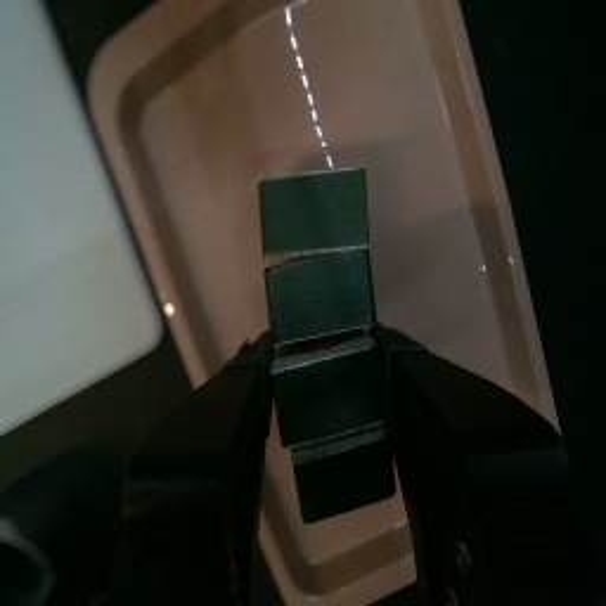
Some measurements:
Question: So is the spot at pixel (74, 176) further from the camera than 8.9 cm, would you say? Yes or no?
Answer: yes

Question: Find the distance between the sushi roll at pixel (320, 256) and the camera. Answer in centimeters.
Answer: 12 cm

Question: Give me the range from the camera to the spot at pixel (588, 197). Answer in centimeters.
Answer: 20 cm

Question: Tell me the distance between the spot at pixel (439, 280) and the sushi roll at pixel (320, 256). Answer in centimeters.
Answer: 9 cm

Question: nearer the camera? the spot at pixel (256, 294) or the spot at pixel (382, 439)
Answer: the spot at pixel (382, 439)

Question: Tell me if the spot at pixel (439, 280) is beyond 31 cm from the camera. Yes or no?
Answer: no

